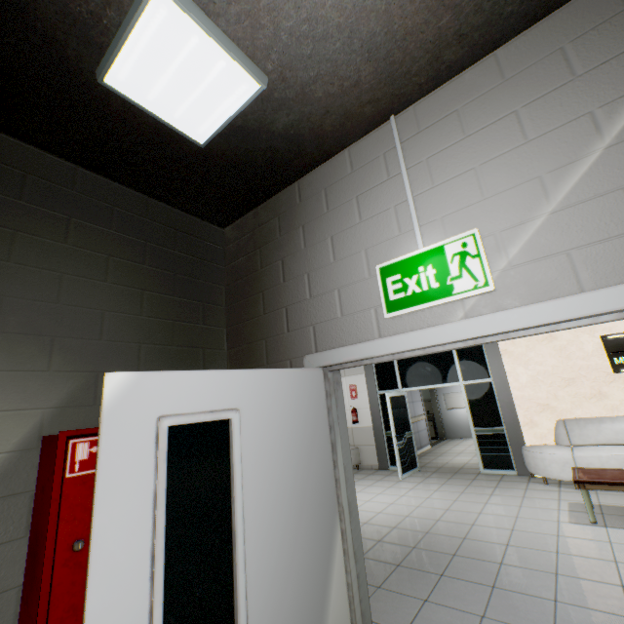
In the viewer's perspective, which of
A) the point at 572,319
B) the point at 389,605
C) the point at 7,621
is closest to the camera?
the point at 572,319

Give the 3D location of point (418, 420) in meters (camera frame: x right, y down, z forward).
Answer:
(3.68, 3.75, 10.75)

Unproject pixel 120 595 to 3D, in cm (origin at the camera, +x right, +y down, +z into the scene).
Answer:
(-59, 87, 95)

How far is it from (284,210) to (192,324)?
3.27ft

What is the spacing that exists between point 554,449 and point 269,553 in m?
6.76

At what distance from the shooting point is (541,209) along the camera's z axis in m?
1.21

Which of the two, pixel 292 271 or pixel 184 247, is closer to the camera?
pixel 292 271

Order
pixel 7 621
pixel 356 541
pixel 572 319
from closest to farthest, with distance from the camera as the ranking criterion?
pixel 572 319 < pixel 7 621 < pixel 356 541

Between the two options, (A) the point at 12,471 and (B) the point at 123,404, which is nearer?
(B) the point at 123,404

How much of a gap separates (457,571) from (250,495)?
11.5 feet

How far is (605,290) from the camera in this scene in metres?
1.04

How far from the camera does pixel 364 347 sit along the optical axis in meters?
1.56

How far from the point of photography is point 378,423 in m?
8.79

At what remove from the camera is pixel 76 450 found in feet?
4.07

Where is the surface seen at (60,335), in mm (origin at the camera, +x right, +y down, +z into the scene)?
(-1231, 117, 1530)

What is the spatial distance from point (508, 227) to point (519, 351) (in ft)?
23.1

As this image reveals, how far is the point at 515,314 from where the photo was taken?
3.89 feet

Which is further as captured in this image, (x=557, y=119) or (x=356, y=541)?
(x=356, y=541)

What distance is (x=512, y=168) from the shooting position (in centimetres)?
130

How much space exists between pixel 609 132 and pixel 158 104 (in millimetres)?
1837

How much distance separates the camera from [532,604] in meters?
2.79

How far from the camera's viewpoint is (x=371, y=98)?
1.58 m

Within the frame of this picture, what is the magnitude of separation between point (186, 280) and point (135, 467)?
4.46 ft
